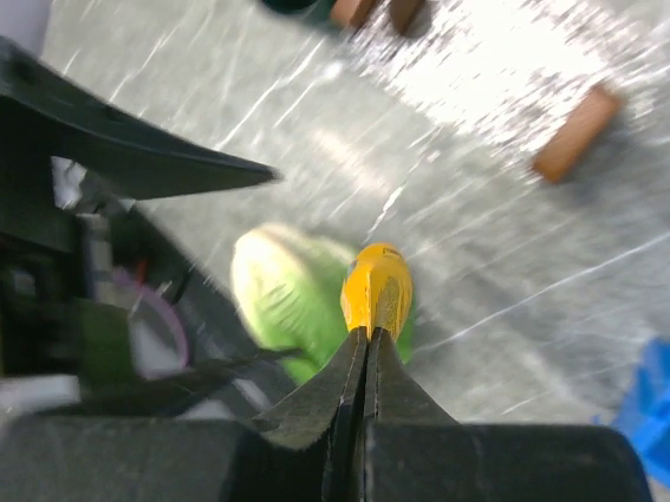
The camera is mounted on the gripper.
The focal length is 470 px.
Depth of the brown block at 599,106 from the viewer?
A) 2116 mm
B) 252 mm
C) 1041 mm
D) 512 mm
B
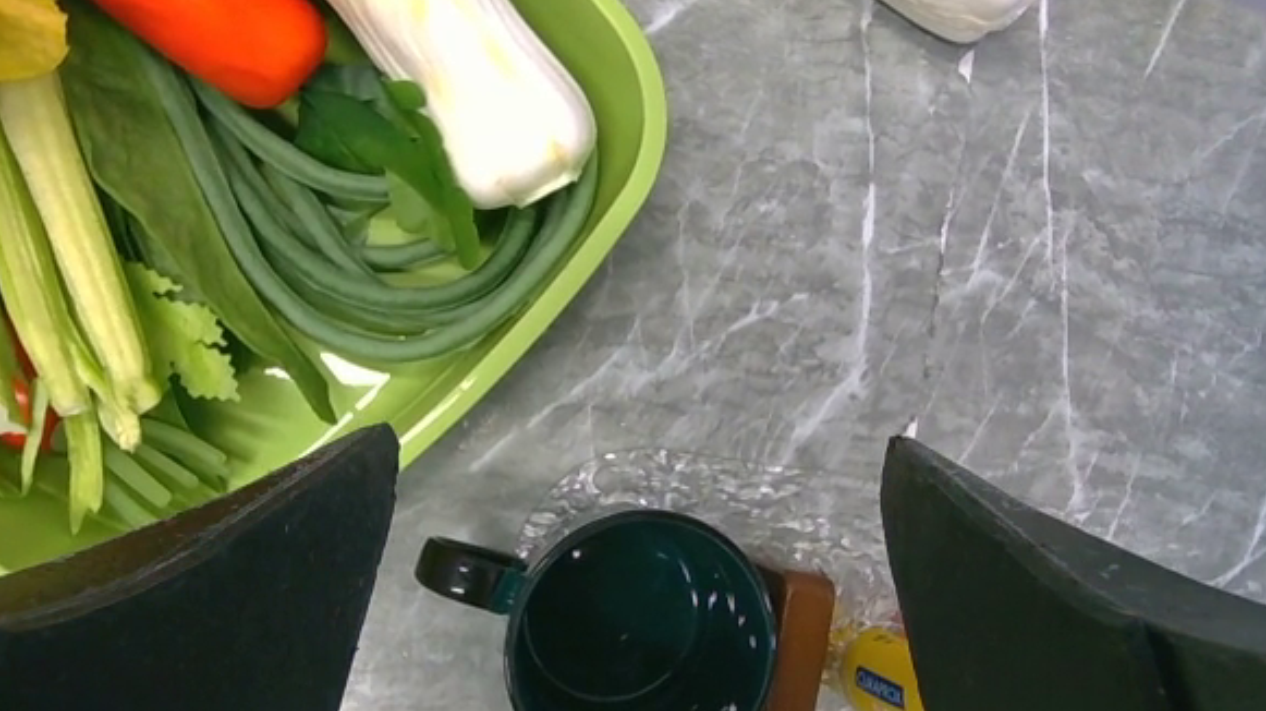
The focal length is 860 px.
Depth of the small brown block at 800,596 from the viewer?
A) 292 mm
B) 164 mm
A
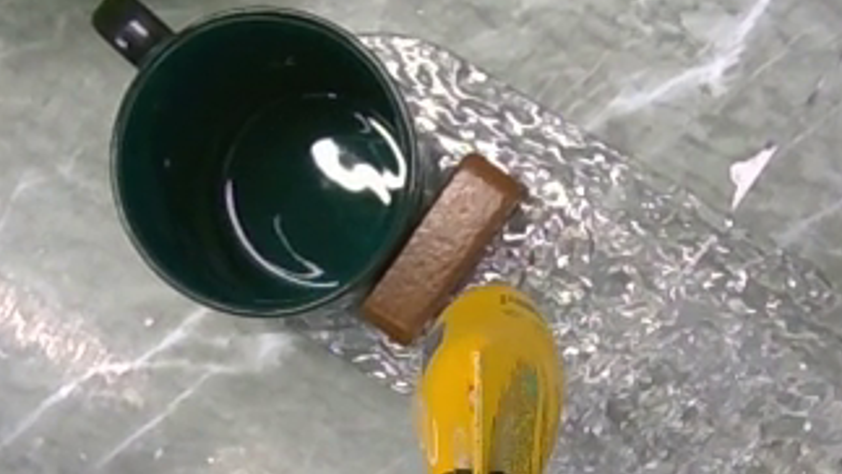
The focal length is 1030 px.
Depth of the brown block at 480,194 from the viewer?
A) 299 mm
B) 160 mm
A
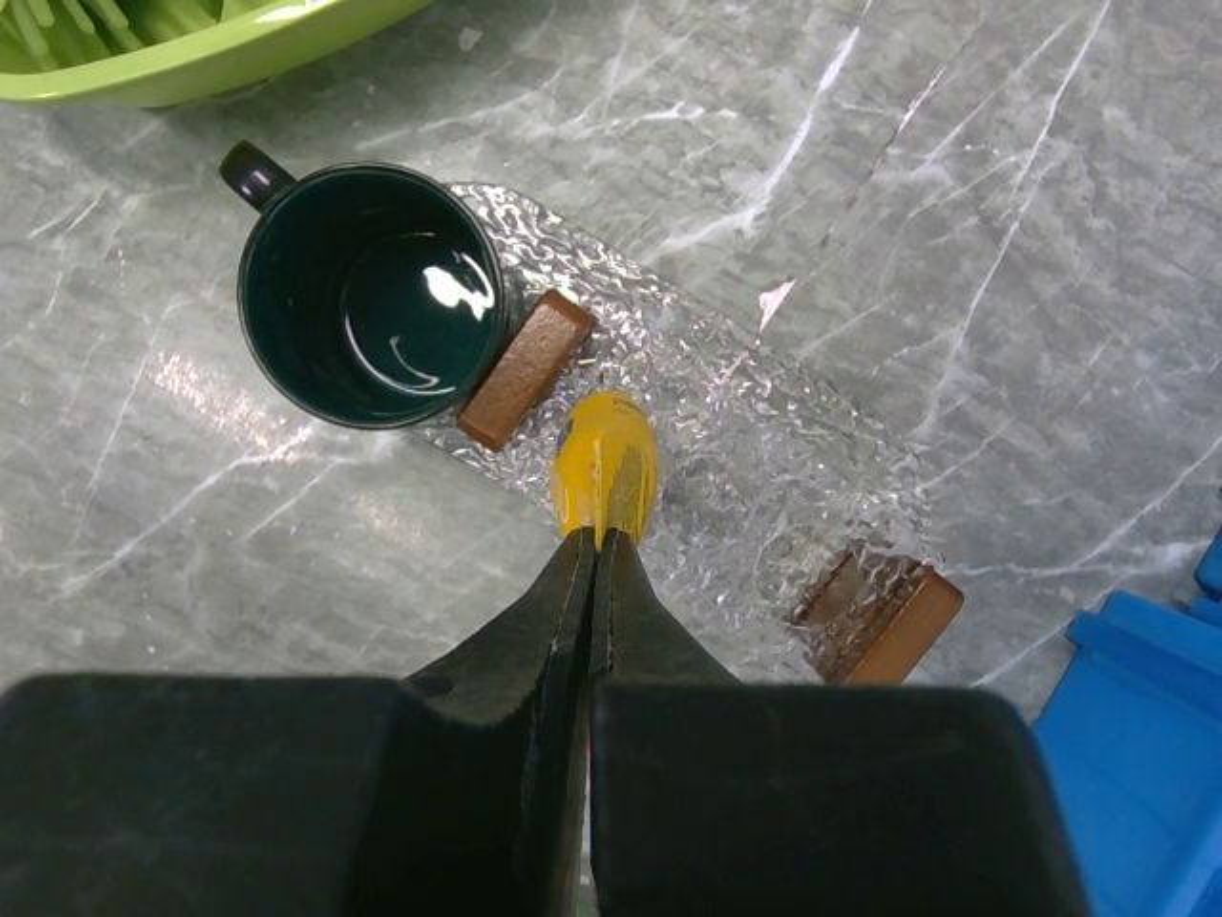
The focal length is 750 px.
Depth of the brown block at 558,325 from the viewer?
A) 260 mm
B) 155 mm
A
